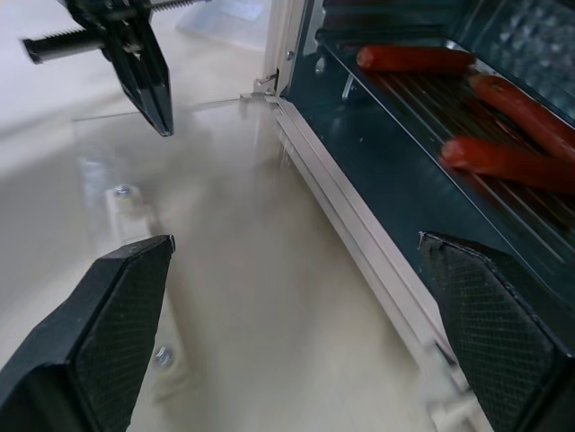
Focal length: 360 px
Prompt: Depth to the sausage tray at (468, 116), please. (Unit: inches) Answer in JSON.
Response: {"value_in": 9.5}

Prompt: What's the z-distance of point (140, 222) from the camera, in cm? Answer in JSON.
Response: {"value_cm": 22.8}

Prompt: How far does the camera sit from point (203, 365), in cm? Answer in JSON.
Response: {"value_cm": 19.2}

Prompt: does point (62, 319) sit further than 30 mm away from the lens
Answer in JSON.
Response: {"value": true}

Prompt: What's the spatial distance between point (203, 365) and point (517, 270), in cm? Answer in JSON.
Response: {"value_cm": 16.7}

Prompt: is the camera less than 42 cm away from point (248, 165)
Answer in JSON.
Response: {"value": true}

